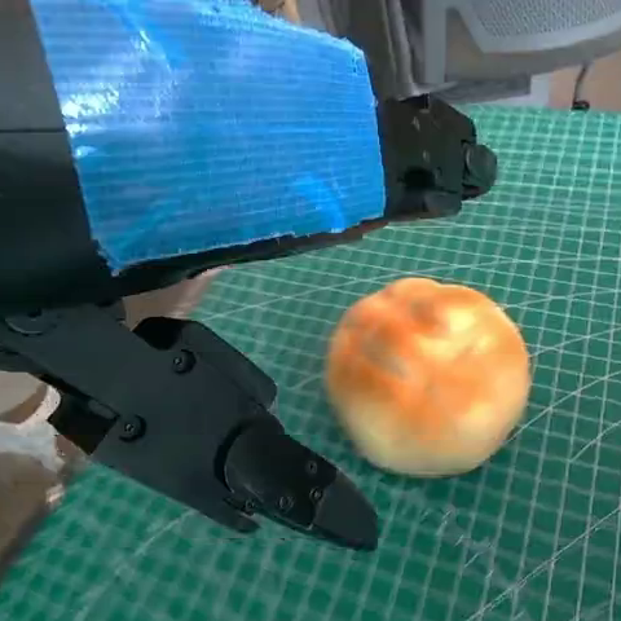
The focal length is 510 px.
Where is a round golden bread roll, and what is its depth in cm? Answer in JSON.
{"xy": [427, 375], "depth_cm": 16.5}
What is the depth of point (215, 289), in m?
0.269
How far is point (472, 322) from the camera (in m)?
0.178
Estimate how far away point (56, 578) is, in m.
0.188
